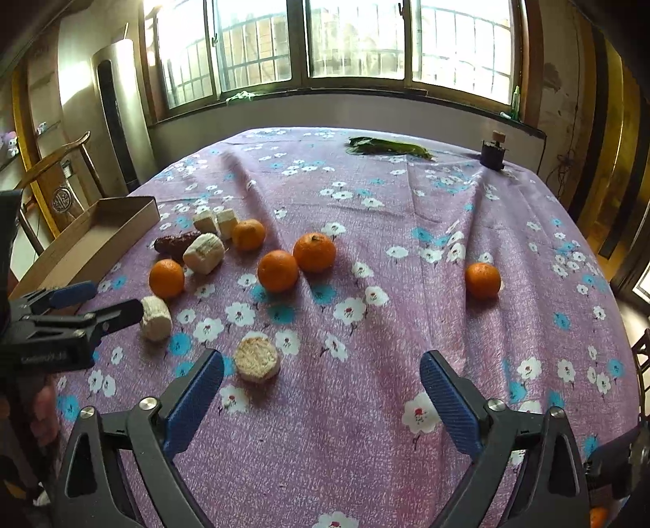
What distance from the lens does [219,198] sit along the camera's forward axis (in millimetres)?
344

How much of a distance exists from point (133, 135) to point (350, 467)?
2.172 m

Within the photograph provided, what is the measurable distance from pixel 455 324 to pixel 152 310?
0.222m

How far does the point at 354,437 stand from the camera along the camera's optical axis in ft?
0.385

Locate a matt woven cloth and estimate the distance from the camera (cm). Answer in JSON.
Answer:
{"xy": [366, 228], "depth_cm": 26.0}

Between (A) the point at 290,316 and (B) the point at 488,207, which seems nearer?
(A) the point at 290,316

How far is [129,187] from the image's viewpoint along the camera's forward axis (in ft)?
4.711

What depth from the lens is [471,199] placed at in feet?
0.875

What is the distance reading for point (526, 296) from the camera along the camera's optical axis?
172 millimetres

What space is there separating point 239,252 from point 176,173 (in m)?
0.407

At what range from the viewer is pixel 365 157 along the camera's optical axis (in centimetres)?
43.3

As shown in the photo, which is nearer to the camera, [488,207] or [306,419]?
[306,419]

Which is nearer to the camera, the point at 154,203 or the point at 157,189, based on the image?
the point at 154,203

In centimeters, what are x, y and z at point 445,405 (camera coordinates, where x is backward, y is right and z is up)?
(-7.9, 4.8, -4.8)

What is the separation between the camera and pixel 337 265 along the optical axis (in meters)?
0.216

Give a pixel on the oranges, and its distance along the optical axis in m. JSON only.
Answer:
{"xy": [314, 252], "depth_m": 0.201}

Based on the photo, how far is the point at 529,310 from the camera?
0.528ft

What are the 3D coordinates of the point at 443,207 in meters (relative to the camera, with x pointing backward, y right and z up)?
(-0.291, 0.161, 0.096)

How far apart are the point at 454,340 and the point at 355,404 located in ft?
0.248
